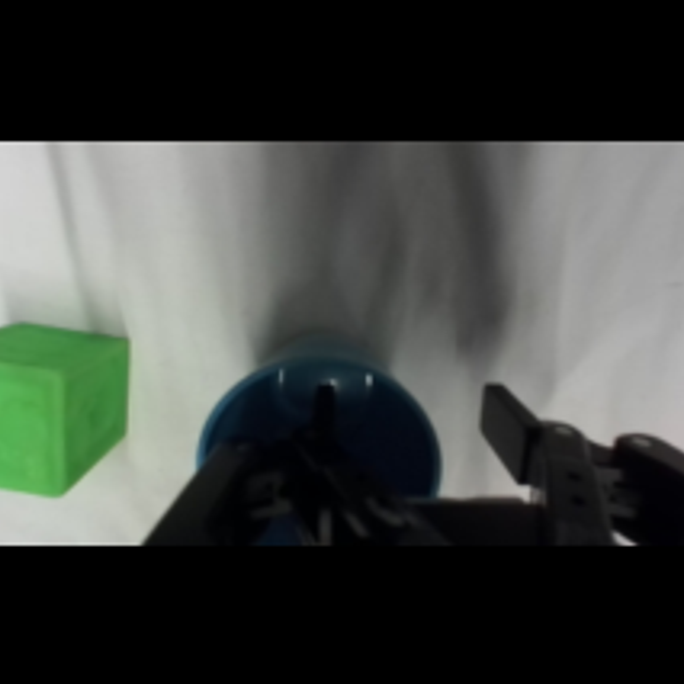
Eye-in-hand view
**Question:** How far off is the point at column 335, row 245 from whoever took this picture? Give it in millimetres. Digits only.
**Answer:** 189

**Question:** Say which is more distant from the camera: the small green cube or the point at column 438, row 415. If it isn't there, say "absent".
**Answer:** point at column 438, row 415

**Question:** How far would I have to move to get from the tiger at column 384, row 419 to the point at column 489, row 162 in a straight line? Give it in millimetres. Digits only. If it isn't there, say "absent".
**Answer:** absent

